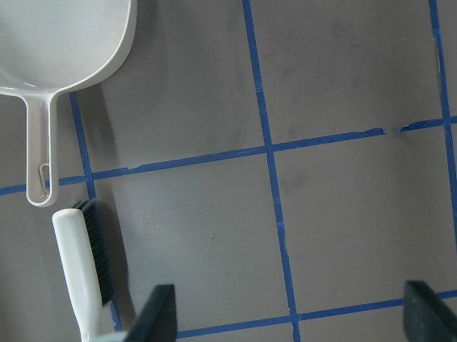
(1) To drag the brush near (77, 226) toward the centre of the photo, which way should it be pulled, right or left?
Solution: right
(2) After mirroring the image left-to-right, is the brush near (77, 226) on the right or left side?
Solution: right
